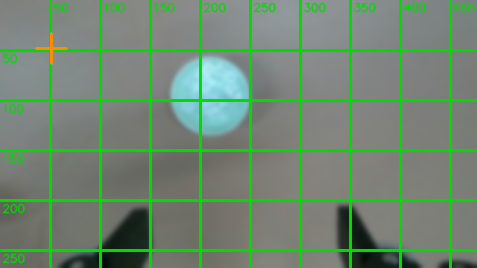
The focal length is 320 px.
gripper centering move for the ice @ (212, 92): left: 7.9 centimeters, up: 2.0 centimeters
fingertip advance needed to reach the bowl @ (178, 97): 39.6 centimeters
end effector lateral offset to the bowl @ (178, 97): left: 13.7 centimeters
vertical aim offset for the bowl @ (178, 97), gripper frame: up: 1.3 centimeters
